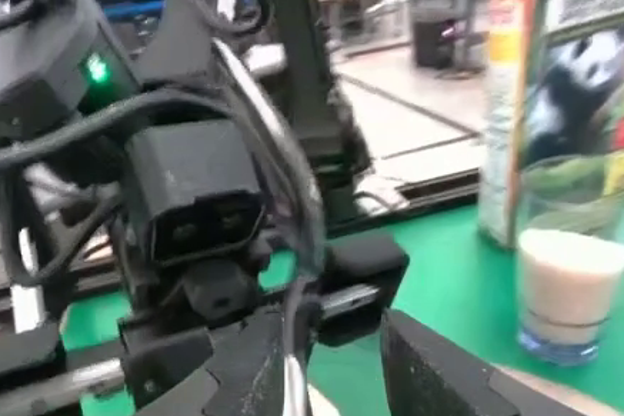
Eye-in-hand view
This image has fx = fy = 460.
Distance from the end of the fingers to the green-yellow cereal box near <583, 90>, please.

0.441m.

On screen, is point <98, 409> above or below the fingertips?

Below.

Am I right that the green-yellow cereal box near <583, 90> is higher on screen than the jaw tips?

Yes.

